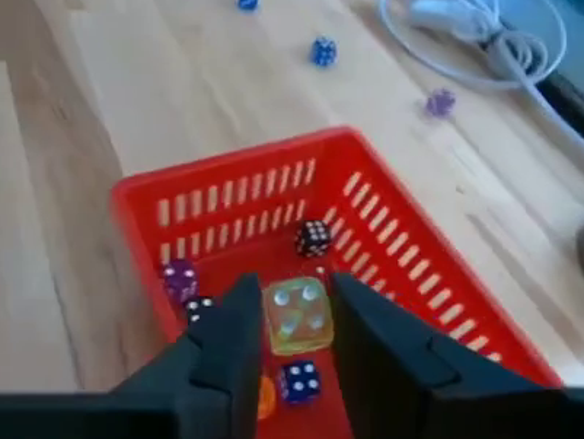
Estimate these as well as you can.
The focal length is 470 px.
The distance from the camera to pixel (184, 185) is 179mm.
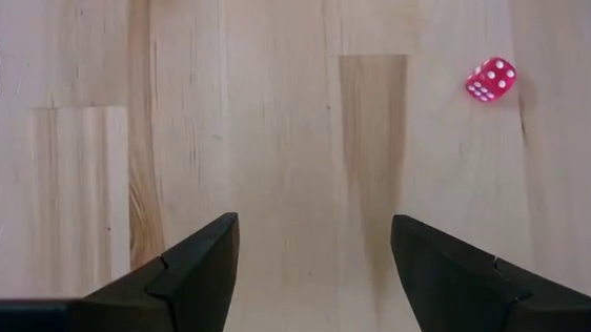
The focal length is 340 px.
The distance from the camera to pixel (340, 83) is 155mm.
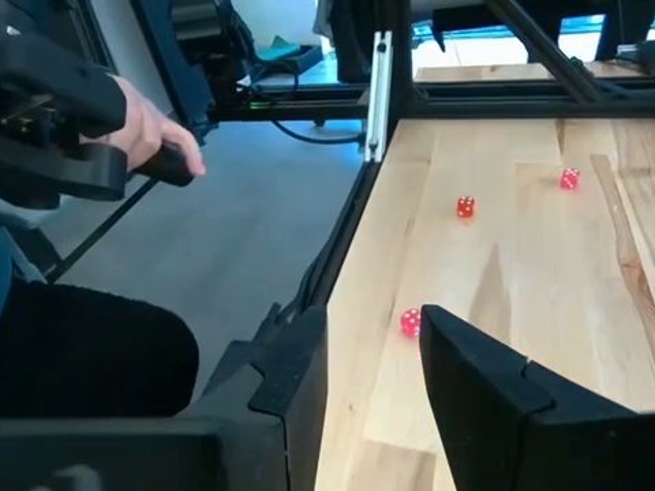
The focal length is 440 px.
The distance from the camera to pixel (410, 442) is 251mm.
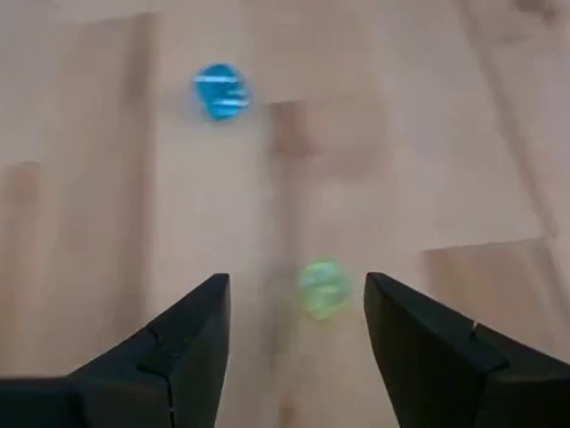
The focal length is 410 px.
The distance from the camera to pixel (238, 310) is 123mm.
